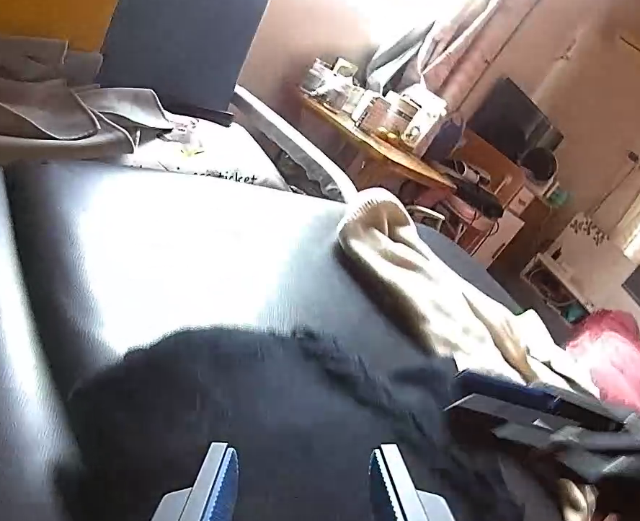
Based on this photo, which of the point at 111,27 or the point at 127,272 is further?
the point at 111,27

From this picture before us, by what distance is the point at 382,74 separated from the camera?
1.582 meters

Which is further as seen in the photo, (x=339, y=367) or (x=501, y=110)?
(x=501, y=110)

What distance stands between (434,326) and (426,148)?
4.650ft

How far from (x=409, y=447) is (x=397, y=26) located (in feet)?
5.595

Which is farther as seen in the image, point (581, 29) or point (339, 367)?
point (581, 29)

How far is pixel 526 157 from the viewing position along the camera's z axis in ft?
7.883

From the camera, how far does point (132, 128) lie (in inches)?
27.31

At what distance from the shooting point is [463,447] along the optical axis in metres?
0.240

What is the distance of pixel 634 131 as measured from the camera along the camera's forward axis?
2282 millimetres

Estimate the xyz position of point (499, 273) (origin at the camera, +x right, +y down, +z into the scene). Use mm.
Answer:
(1113, 54, 2620)

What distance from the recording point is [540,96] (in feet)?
8.230

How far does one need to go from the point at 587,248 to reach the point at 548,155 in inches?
25.23

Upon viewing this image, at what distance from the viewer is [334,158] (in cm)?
139.8

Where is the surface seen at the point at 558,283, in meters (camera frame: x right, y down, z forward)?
(1.487, 0.090, 2.503)

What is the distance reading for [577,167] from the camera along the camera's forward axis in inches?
99.55

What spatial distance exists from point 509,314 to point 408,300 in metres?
0.196

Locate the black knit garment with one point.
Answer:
(298, 411)
